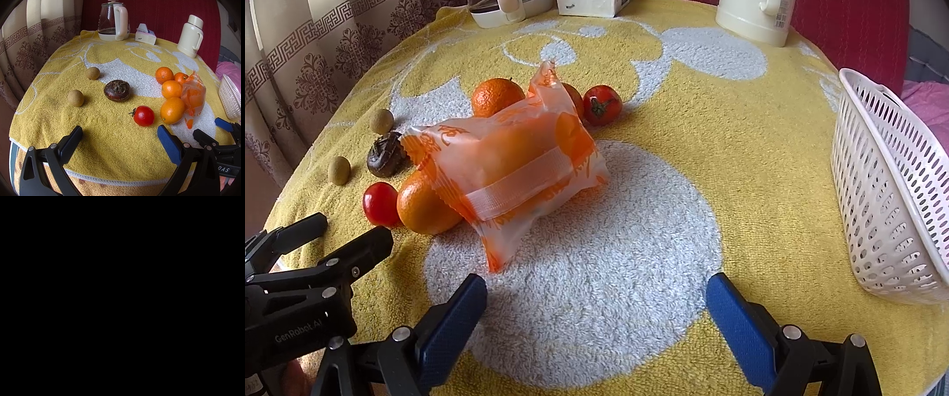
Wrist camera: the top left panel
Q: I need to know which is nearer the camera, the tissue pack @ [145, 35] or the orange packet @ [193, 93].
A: The orange packet
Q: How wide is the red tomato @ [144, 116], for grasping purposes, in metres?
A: Approx. 0.027 m
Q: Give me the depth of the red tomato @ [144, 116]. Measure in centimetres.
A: Approx. 11.0 cm
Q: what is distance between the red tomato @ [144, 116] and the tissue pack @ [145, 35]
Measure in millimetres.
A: Approx. 373 mm
